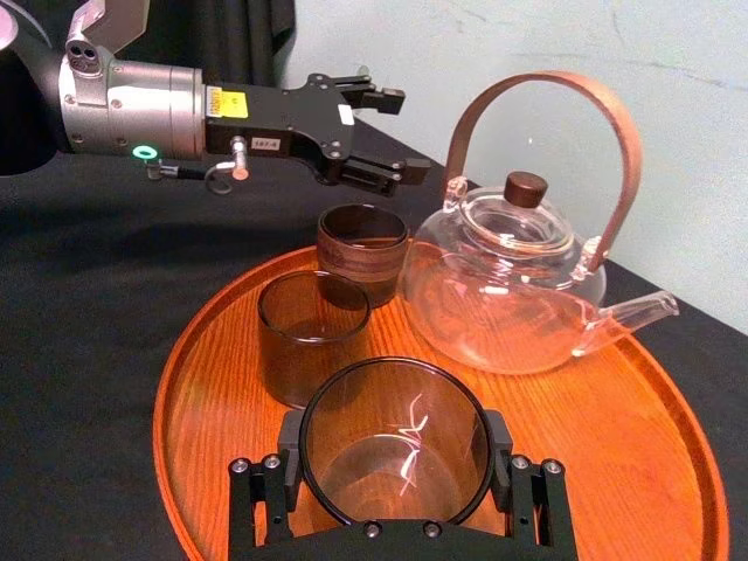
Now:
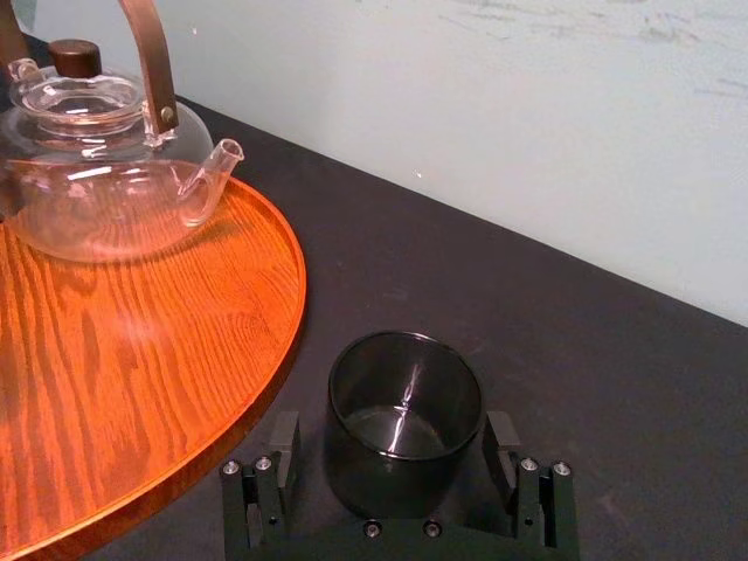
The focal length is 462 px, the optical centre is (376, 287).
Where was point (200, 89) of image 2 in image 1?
hidden
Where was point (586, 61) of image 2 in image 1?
out of view
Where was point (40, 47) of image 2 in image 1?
[365, 135]
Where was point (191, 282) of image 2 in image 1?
[567, 412]
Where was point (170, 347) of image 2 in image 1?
[572, 489]
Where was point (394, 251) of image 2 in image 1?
out of view
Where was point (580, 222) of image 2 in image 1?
out of view
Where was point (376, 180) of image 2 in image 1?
[720, 324]
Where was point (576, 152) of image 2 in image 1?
out of view
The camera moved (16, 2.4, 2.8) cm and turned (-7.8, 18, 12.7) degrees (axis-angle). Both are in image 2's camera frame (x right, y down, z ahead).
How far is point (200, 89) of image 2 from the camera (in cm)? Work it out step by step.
In image 1: hidden, so can't triangulate
Depth by eye ≈ 53.6 cm
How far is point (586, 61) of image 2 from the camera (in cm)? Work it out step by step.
In image 1: out of view, so can't triangulate
Depth by eye ≈ 31.7 cm
